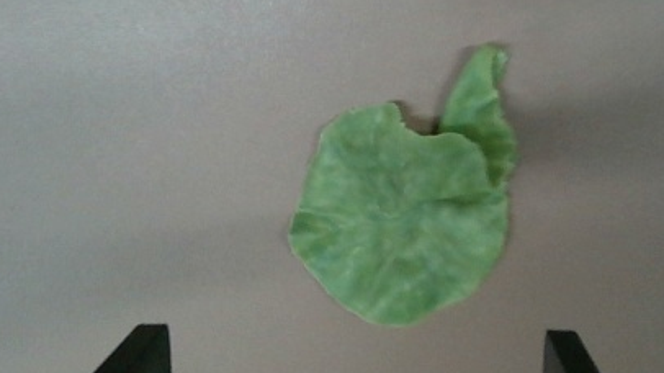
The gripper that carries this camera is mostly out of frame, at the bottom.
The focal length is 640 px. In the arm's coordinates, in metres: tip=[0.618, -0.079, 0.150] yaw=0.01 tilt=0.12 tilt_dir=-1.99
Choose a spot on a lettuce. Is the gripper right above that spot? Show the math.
Lettuce: at (403, 221)
Going straight down, the gripper lands at: (390, 191)
Error right in the picture ≈ 0.005 m
Error up in the picture ≈ -0.018 m
Picture right, in the arm's axes = (cos(yaw), sin(yaw)) = (cos(0.01), sin(0.01)) = (1.000, 0.010)
Picture up, in the arm's axes = (-sin(yaw), cos(yaw)) = (-0.010, 1.000)
Move = error right × picture right + error up × picture up = 0.005 × (1.000, 0.010) + (-0.018) × (-0.010, 1.000) = (0.005, -0.018) m
New position = tip + move = (0.618, -0.079) + (0.005, -0.018) = (0.623, -0.097) m
Distance to move = √(0.005² + (-0.018)²) = 0.019 m
Lined up (within 0.02 m)? 0.019 < 0.02, so yes
